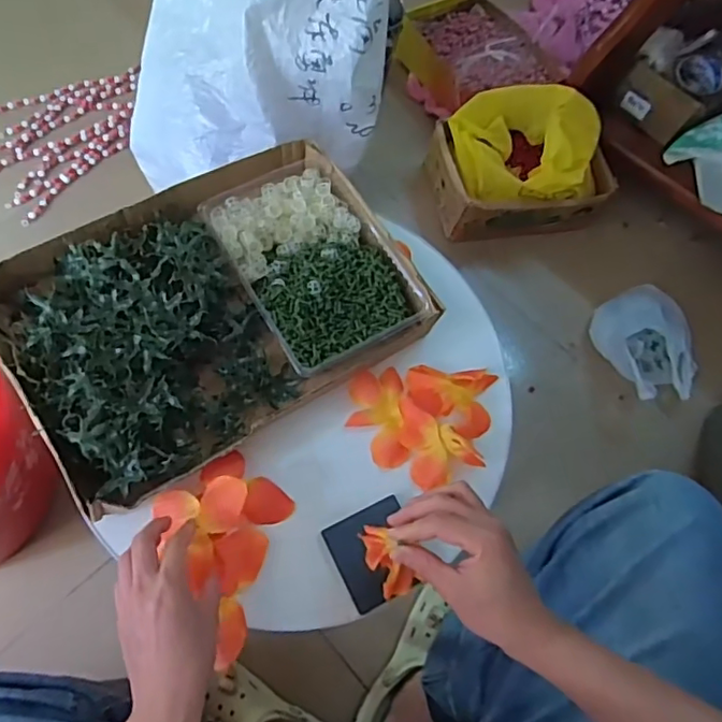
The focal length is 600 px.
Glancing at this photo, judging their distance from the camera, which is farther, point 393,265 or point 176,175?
point 176,175

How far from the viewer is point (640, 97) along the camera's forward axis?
1.120 metres

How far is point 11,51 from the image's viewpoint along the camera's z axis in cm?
112.9

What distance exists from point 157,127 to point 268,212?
40.4cm

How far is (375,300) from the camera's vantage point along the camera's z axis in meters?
0.657

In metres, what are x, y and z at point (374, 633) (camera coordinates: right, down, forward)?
(0.013, 0.363, 0.845)

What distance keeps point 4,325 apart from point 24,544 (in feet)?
1.219

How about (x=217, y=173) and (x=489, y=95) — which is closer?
(x=217, y=173)

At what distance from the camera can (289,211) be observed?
2.193ft

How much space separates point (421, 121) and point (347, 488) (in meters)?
0.886

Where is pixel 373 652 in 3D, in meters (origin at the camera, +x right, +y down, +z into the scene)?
(0.012, 0.386, 0.840)

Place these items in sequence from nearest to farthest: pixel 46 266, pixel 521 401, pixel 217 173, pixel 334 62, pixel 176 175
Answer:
1. pixel 46 266
2. pixel 217 173
3. pixel 334 62
4. pixel 176 175
5. pixel 521 401

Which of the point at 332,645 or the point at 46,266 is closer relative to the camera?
the point at 46,266

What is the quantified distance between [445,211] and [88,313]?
2.326 ft

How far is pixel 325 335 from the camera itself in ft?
2.065

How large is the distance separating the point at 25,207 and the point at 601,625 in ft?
3.453

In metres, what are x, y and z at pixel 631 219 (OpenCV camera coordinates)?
(0.529, -0.285, 1.241)

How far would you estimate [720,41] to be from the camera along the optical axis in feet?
3.670

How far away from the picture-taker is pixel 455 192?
1064 millimetres

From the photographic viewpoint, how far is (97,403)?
1.727 feet

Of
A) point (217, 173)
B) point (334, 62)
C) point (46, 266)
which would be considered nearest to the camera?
point (46, 266)

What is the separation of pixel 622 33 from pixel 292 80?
22.79 inches

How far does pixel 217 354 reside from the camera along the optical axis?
24.56 inches
